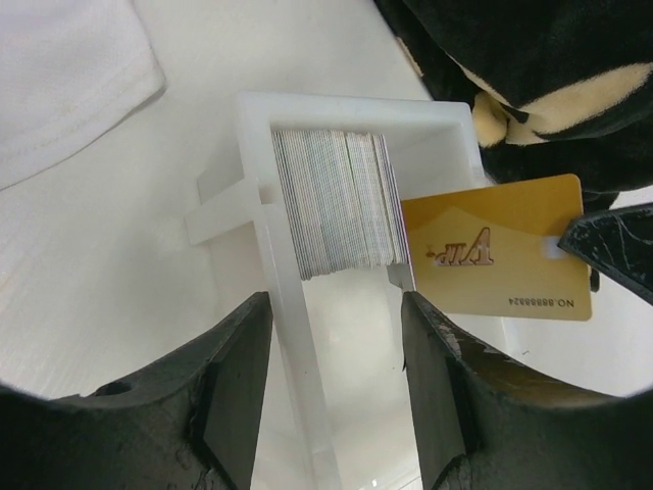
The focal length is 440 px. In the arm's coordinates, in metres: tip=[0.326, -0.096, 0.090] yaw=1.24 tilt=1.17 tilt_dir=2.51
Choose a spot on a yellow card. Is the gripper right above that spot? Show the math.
Yellow card: pixel (493, 267)
Spot straight below the gripper: (242, 311)
Offset right in the picture ≈ 0.067 m
Offset up in the picture ≈ 0.015 m
Picture right, in the arm's axes = (cos(yaw), sin(yaw)) = (cos(1.24), sin(1.24)) = (0.325, 0.946)
Picture up, in the arm's axes = (-sin(yaw), cos(yaw)) = (-0.946, 0.325)
Move = offset right * picture right + offset up * picture up = 0.067 * (0.325, 0.946) + 0.015 * (-0.946, 0.325) = (0.008, 0.068) m
New position = tip + move = (0.326, -0.096) + (0.008, 0.068) = (0.334, -0.028) m
Distance to move = sqrt(0.008^2 + 0.068^2) = 0.068 m
Lined up (within 0.02 m)? 0.068 >= 0.02, so no
